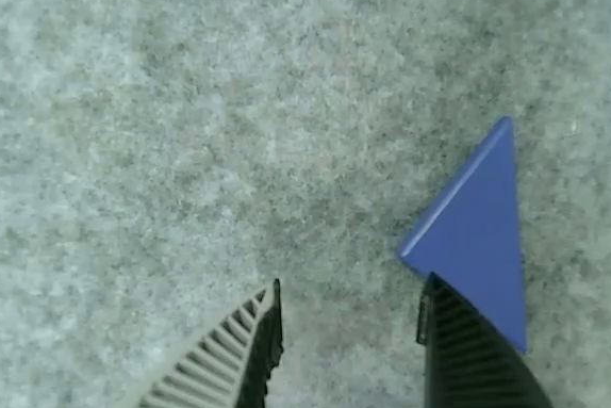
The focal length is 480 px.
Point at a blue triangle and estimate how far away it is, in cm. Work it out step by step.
Position in the image: (465, 238)
Endpoints: (403, 242), (518, 234)
Size in the image = √((518 − 403)² + (242 − 234)²) = 115 px
Real size ≈ 3.2 cm
Depth = focal length × real size ÷ size in the image = 480 × 3.2 ÷ 115 = 13.4 cm
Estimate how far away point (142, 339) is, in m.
0.135
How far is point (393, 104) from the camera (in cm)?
13.7
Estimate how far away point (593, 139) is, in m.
0.144
